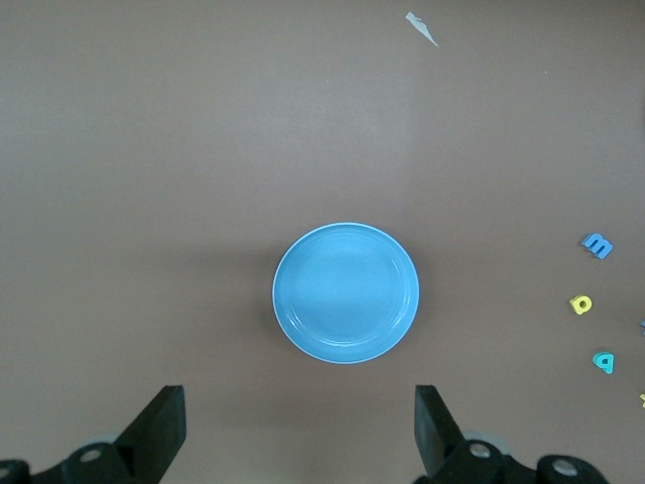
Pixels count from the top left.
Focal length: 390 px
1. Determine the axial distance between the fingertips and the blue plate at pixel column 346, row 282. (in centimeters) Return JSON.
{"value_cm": 37.4}
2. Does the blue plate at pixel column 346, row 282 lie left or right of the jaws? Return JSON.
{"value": "right"}
